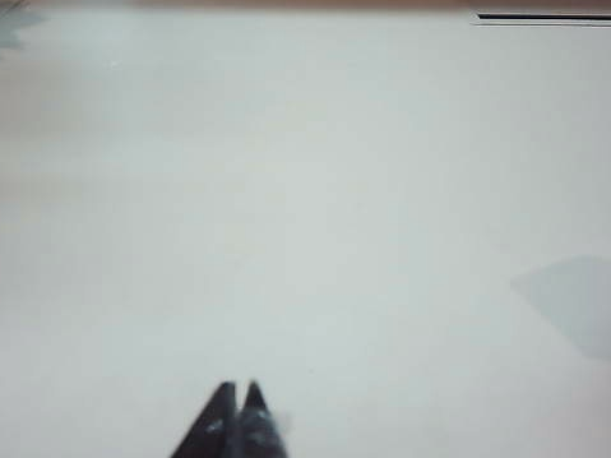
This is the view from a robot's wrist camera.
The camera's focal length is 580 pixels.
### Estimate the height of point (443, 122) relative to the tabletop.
Approx. 0.0 cm.

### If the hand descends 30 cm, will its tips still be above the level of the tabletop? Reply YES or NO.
NO.

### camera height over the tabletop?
Approx. 22.5 cm.

